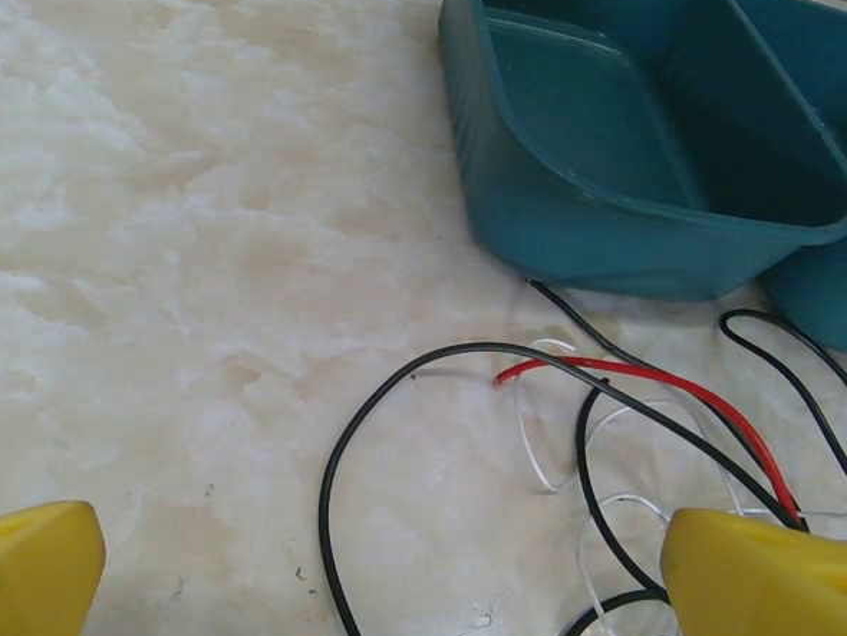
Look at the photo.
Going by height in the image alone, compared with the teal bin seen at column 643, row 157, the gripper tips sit lower.
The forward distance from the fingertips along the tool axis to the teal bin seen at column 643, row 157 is 26.2 cm.
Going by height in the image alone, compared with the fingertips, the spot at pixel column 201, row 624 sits lower.
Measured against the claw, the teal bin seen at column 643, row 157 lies right.
